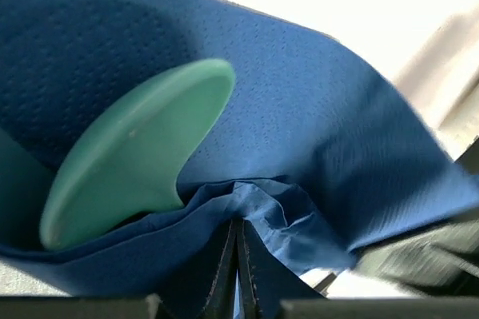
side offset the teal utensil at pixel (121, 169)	2.3 cm left
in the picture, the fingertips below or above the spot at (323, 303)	above
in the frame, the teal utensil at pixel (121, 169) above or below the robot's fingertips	above
